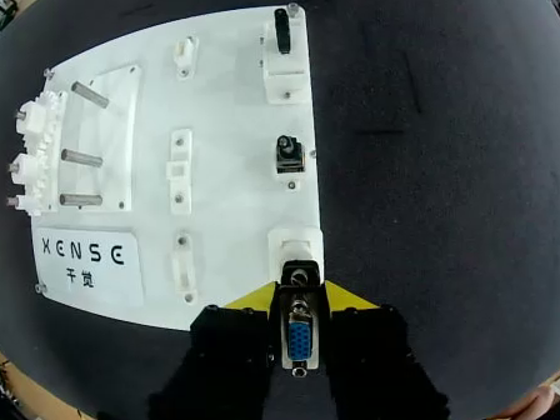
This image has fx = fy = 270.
[request] Does this frame include the white socket?
[reply] Yes.
[request] Give a pixel on a plug, and its distance along the optical axis in cm.
[reply] (x=298, y=343), 9.4 cm
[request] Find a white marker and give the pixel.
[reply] Can't see any white marker.
